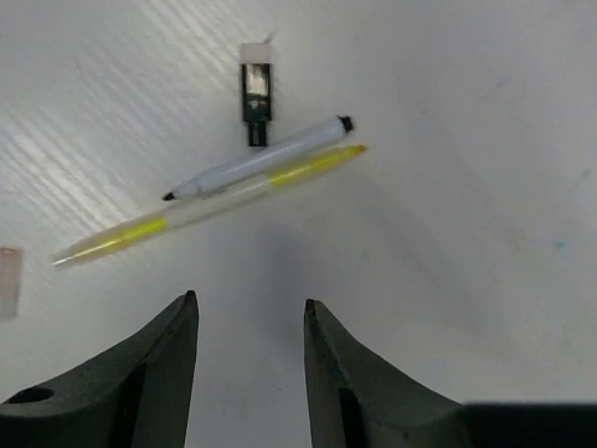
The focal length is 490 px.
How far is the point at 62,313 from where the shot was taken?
218 mm

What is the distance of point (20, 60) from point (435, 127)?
181 mm

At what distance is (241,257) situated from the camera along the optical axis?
22.6 centimetres

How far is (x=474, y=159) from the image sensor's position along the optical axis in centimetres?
23.5

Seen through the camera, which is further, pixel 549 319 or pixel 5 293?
pixel 549 319

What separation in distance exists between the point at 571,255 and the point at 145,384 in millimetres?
239

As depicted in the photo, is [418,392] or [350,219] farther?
[350,219]

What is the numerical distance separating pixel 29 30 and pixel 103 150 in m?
0.055

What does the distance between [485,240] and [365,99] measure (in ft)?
0.302

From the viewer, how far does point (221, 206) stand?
0.219 meters

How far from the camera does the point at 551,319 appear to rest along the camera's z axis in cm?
26.0

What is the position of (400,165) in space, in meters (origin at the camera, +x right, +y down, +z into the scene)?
(0.047, -0.027, 0.230)

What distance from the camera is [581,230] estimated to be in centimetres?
25.3

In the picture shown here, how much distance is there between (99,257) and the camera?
21.5 cm

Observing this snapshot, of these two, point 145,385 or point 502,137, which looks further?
point 502,137

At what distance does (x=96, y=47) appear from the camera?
7.83 inches

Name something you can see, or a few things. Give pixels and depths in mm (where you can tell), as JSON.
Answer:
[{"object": "clear pinkish cap", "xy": [5, 281]}, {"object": "yellow pen", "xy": [211, 202], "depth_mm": 218}, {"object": "black pen cap", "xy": [256, 98], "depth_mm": 208}]

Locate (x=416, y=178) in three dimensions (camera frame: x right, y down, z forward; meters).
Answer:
(0.055, -0.021, 0.232)
